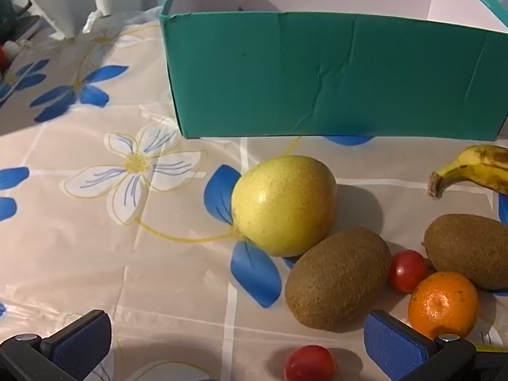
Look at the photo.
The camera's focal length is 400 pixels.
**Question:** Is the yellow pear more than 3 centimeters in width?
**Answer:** yes

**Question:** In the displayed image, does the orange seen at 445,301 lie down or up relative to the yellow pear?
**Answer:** down

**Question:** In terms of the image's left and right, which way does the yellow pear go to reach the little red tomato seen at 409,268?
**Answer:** right

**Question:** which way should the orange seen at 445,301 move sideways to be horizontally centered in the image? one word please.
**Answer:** left

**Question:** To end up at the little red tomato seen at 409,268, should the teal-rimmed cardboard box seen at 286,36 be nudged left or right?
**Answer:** right

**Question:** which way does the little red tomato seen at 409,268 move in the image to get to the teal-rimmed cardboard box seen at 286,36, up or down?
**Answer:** up

